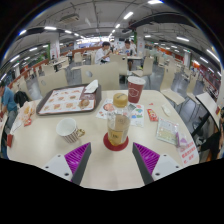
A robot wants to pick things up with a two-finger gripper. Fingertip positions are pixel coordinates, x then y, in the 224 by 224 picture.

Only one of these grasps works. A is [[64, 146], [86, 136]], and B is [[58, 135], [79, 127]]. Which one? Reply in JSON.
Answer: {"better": "B", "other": "slips"}

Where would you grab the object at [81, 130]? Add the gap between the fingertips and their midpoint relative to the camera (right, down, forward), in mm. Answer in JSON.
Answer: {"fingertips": [[59, 137], [78, 125]], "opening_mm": 90, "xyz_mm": [-160, 73, 285]}

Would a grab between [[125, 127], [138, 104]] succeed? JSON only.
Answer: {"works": false, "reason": "misses"}

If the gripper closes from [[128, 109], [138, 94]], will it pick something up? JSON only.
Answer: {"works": false, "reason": "finger_hits_object"}

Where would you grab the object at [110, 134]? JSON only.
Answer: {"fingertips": [[108, 100], [138, 111]]}

